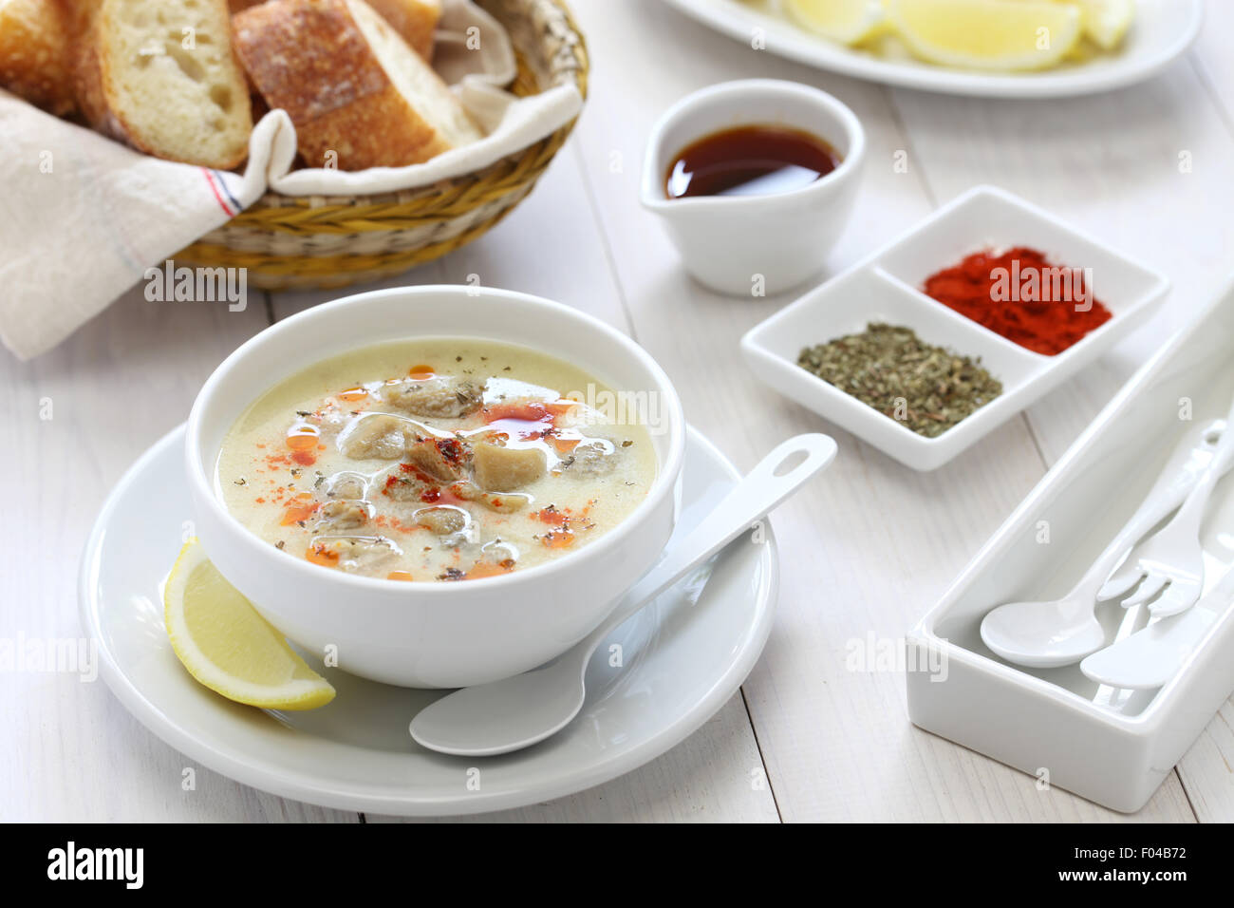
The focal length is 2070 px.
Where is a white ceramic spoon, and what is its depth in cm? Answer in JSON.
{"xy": [563, 676], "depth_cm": 55.6}
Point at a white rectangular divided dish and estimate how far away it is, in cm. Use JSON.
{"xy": [942, 324], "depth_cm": 73.2}
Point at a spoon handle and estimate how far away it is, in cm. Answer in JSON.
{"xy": [727, 521], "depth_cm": 59.5}
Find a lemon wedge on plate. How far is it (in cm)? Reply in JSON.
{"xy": [233, 640], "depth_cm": 56.1}
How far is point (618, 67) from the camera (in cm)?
90.8
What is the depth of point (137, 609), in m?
0.575
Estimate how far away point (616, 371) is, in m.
0.592
